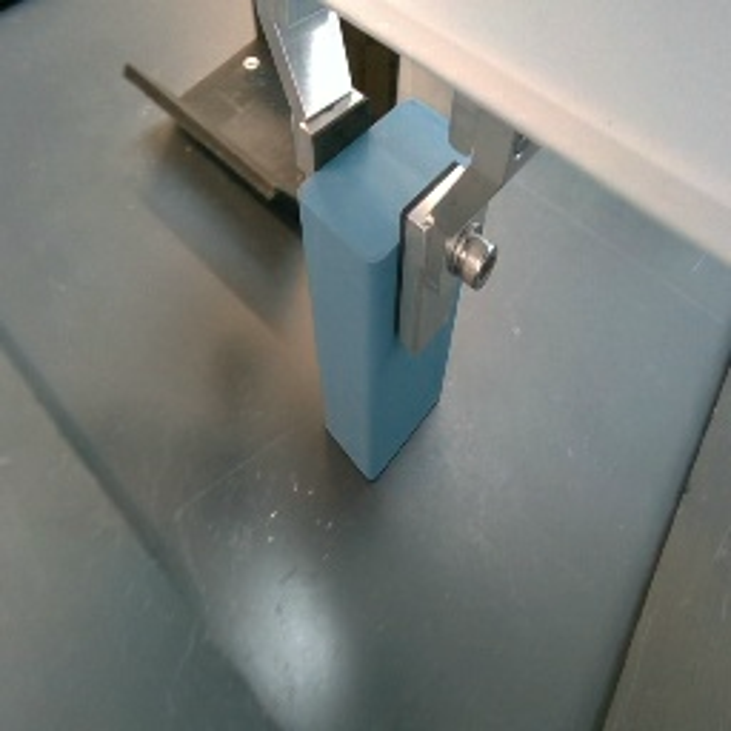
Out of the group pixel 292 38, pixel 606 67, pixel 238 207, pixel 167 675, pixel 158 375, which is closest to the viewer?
pixel 606 67

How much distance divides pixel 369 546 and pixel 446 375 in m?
0.074

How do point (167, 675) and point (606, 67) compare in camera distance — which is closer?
point (606, 67)

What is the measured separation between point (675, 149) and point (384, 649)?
155 mm

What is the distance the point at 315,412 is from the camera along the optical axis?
20.9cm

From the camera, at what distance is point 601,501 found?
0.195m

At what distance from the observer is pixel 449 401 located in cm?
21.3

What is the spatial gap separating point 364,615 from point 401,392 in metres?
0.068

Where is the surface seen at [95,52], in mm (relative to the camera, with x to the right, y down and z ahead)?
(-188, -169, 318)

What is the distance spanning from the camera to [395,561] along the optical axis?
0.603 ft

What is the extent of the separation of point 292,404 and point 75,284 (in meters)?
0.131

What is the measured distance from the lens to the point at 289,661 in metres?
0.168

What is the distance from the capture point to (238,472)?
19.7 centimetres

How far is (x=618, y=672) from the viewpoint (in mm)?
169

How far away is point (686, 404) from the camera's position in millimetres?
215

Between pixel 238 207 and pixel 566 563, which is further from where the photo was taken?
pixel 238 207

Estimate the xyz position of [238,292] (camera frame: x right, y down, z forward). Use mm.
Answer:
(-63, -29, 236)

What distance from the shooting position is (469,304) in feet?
0.775

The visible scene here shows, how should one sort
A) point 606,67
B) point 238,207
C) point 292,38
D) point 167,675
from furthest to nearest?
point 238,207, point 167,675, point 292,38, point 606,67

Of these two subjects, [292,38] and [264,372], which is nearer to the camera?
[292,38]

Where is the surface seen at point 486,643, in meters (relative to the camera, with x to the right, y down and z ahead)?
(0.050, 0.081, 0.172)

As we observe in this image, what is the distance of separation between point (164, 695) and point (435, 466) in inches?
4.81

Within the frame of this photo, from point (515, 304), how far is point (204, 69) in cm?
24.5
